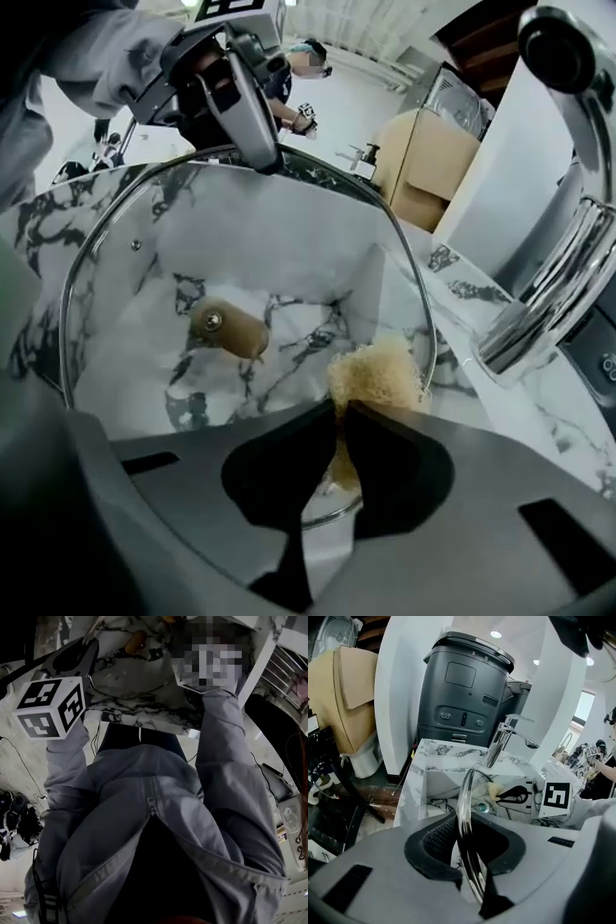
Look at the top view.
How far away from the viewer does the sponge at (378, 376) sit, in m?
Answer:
0.110 m, roughly.
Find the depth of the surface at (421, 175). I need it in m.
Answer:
0.455 m or so.
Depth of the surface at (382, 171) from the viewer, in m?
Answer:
Its depth is about 0.599 m.
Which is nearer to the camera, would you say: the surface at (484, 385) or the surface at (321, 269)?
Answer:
The surface at (484, 385) is the nearer one.
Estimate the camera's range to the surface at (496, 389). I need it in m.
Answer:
Roughly 0.075 m.
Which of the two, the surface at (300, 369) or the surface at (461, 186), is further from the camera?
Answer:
The surface at (461, 186), by depth.
